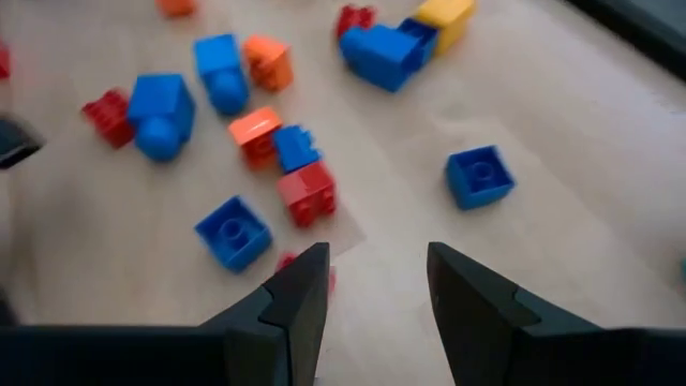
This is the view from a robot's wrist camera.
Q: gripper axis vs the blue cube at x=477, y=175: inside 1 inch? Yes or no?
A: no
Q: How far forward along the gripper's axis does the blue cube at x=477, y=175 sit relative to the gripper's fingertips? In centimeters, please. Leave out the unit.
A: 12.1
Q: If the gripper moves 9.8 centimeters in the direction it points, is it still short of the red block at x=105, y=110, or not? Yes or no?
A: yes
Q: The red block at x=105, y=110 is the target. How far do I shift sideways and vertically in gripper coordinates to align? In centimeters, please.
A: 18.3 left, 2.5 up
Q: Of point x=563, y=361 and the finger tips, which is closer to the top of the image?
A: the finger tips
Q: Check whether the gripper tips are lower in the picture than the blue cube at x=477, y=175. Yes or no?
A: yes
